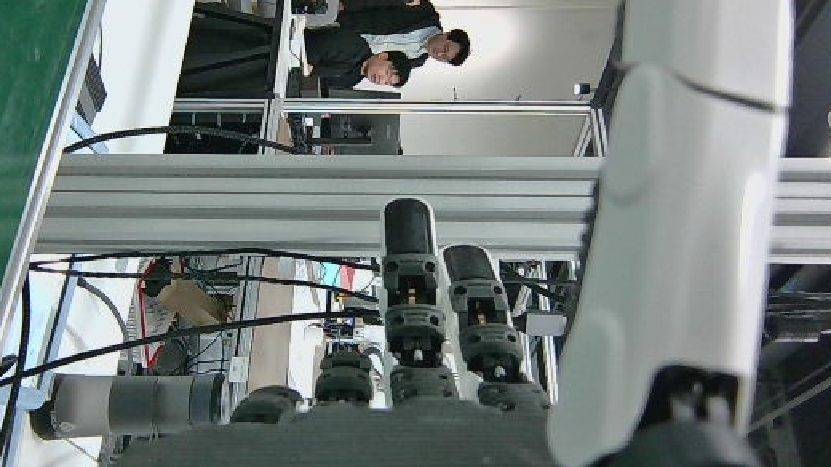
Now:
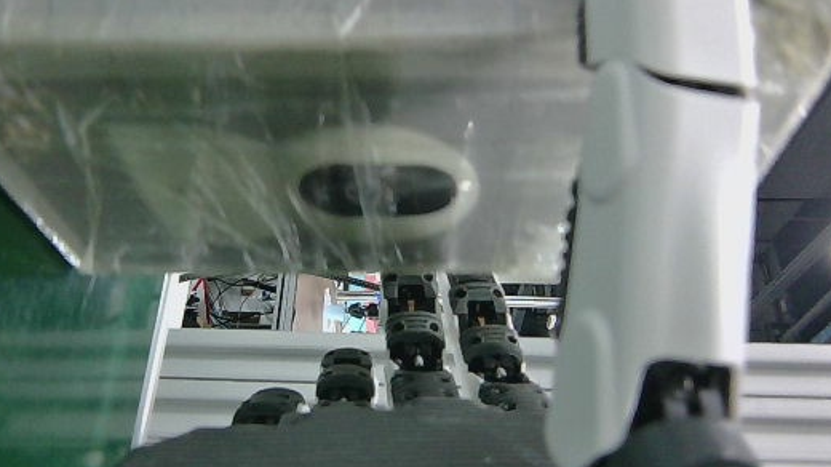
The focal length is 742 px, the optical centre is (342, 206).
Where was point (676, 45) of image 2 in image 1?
moved
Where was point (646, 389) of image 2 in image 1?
on the gripper
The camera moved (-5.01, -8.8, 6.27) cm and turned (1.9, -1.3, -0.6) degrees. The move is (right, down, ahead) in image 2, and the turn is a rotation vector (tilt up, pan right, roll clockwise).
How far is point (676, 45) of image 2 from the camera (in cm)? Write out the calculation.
Same point in image 1: it moved, so can't triangulate
Estimated depth ≈ 7.3 cm
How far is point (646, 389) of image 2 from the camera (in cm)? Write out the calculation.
Same point in image 1: it moves with the camera, so can't triangulate
Estimated depth ≈ 6.8 cm
